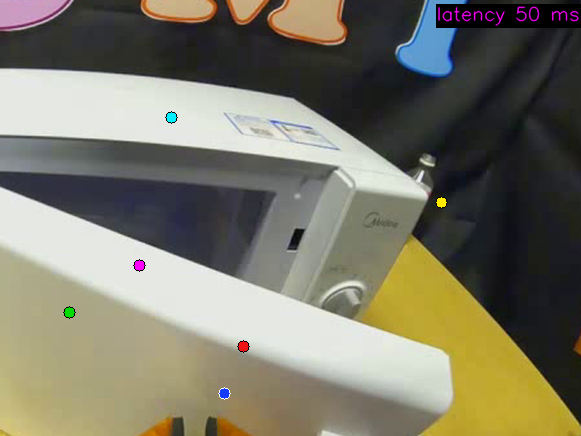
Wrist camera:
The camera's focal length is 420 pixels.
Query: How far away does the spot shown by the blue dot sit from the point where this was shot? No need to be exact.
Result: 13 cm
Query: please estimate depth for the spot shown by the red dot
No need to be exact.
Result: 12 cm
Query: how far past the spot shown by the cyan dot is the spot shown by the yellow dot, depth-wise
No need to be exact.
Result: 66 cm
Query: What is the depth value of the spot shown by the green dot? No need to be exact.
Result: 13 cm
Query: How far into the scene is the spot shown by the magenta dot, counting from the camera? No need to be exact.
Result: 13 cm
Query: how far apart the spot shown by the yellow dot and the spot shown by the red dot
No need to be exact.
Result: 91 cm
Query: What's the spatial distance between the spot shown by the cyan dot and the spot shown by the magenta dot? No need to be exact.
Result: 19 cm
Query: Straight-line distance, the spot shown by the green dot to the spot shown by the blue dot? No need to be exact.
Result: 7 cm
